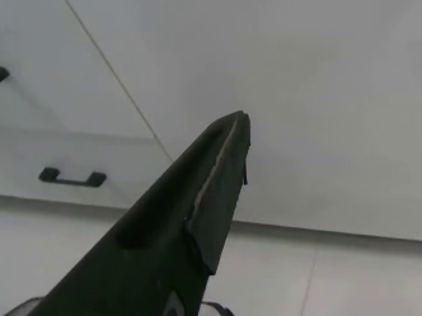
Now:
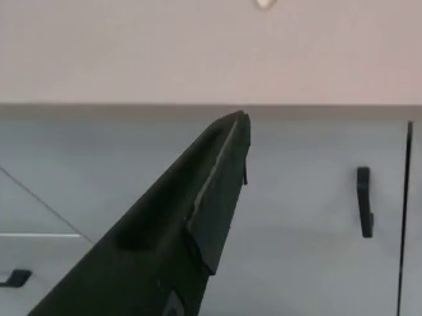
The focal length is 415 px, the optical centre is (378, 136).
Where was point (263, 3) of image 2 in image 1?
out of view
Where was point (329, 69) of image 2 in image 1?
out of view
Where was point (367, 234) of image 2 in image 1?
out of view
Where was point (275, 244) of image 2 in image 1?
[305, 15]
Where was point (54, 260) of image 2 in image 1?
[36, 56]
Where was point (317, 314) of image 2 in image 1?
[343, 181]
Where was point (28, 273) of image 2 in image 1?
[8, 77]
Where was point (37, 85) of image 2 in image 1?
out of view
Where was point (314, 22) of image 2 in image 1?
out of view
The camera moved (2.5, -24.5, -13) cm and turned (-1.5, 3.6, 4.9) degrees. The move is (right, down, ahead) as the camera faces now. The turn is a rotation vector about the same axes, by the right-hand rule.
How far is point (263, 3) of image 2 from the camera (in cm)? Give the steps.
Same point in image 1: out of view, so can't triangulate
Estimated depth ≈ 38.9 cm
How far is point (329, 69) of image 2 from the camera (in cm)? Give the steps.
Same point in image 1: out of view, so can't triangulate
Estimated depth ≈ 33.5 cm
